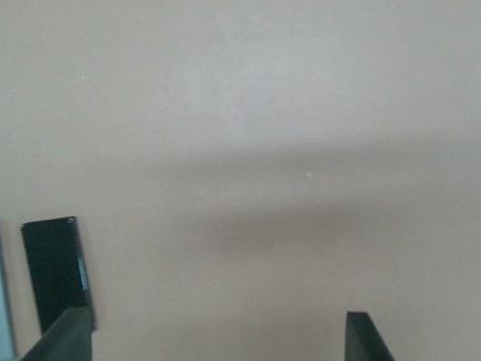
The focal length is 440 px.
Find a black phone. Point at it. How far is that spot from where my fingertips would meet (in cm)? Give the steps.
Where the fingertips would meet: pixel (223, 321), depth ≈ 16.4 cm
Black phone: pixel (53, 246), depth ≈ 56.2 cm
Ahead = object depth - fingertip depth = 56.2 - 16.4 = 39.8 cm
Right of the fingertips ≈ -24.7 cm
Down from the fingertips ≈ 4.8 cm
Total distance = sqrt(ahead^2 + right^2 + down^2) = sqrt(39.8^2 + (-24.7)^2 + 4.8^2) = 47.1 cm
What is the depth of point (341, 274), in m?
0.557
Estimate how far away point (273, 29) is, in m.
0.524
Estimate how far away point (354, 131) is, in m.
0.535
